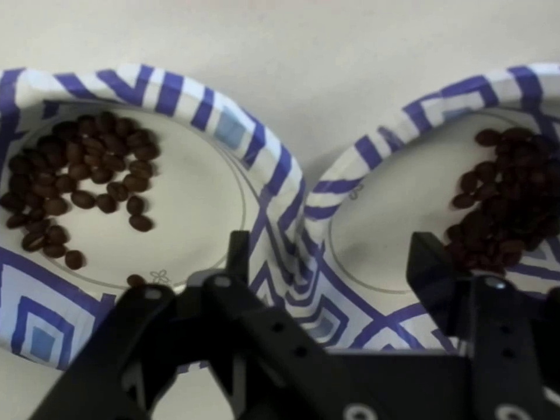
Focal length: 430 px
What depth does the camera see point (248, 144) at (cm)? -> 14.2
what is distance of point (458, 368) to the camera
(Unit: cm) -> 9.4
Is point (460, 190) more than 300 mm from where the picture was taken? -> No
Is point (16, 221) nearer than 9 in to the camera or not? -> Yes
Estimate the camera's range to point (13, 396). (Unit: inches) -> 10.4
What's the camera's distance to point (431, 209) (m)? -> 0.200
